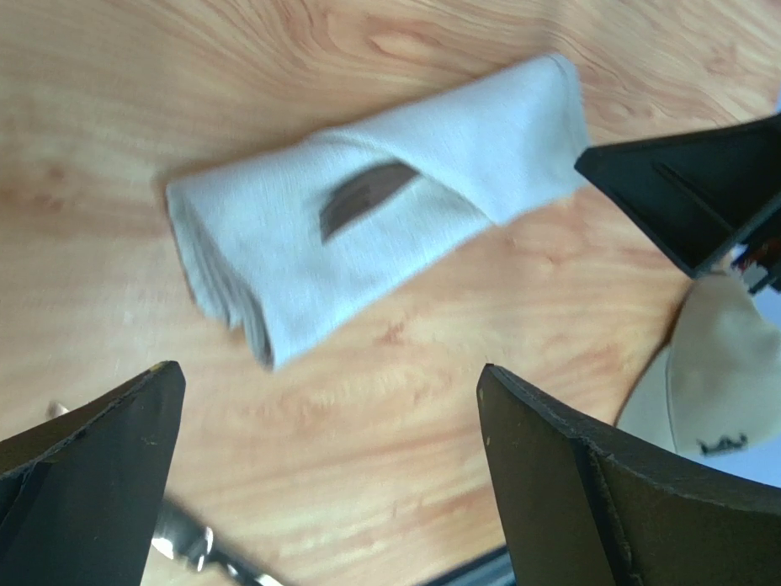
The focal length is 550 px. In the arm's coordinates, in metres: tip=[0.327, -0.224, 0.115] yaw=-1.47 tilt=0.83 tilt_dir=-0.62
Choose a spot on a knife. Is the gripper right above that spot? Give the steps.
Knife: pixel (185, 541)
Going straight down, the gripper lands at: (178, 290)
Gap right in the image ≈ -0.005 m
Gap up in the image ≈ -0.130 m
Image right, in the arm's axes = (cos(yaw), sin(yaw)) = (cos(-1.47), sin(-1.47)) = (0.101, -0.995)
Image up, in the arm's axes = (-sin(yaw), cos(yaw)) = (0.995, 0.101)
Move = gap right * image right + gap up * image up = -0.005 * (0.101, -0.995) + (-0.130) * (0.995, 0.101) = (-0.130, -0.008) m
New position = tip + move = (0.327, -0.224) + (-0.130, -0.008) = (0.197, -0.232) m
Length of the move = sqrt((-0.130)^2 + (-0.008)^2) = 0.130 m
Lined up (within 0.02 m)? 0.130 >= 0.02, so no
